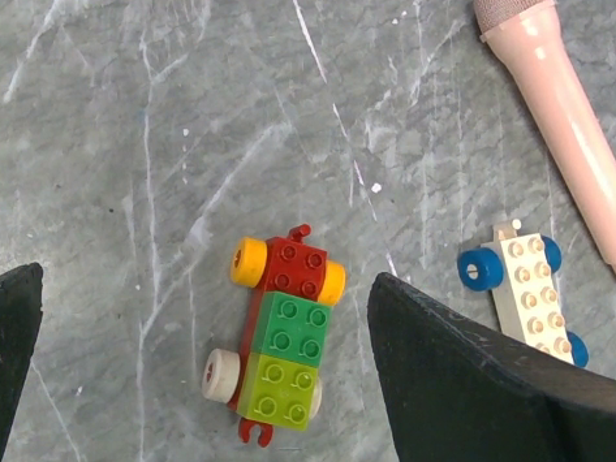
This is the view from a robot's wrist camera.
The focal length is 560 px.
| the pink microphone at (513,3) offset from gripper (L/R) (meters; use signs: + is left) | -0.193 |
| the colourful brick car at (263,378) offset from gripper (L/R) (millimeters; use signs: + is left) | -24 |
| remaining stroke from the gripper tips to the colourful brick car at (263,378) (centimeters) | 3.2 |
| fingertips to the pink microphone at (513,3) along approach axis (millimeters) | 263 |
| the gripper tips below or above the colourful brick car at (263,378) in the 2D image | above |
